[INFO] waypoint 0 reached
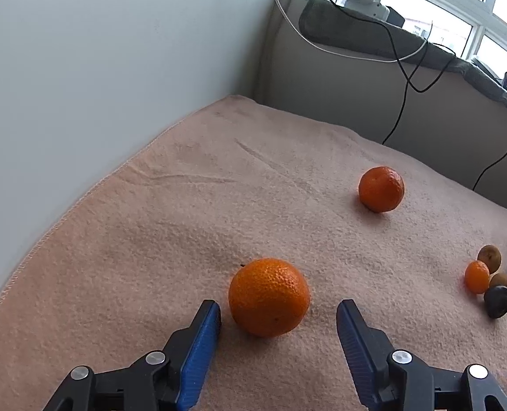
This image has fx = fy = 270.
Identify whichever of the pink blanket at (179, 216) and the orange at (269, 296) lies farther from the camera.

The pink blanket

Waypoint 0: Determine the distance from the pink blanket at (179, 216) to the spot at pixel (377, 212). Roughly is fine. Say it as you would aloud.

Sixteen centimetres

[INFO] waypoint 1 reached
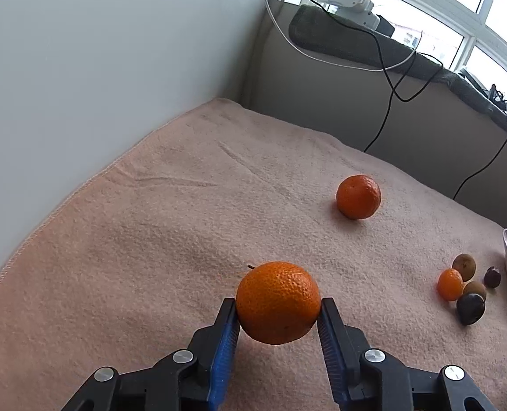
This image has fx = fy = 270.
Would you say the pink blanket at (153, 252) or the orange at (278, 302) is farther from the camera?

The pink blanket

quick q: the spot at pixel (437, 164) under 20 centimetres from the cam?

No

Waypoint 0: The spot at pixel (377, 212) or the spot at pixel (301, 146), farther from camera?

The spot at pixel (301, 146)

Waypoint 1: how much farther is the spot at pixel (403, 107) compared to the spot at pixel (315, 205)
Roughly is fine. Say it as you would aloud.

Nineteen centimetres

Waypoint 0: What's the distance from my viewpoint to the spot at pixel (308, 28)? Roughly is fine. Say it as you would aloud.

Forty centimetres

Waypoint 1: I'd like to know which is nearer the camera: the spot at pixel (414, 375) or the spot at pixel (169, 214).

The spot at pixel (414, 375)

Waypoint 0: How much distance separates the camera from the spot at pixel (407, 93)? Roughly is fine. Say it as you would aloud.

Forty centimetres

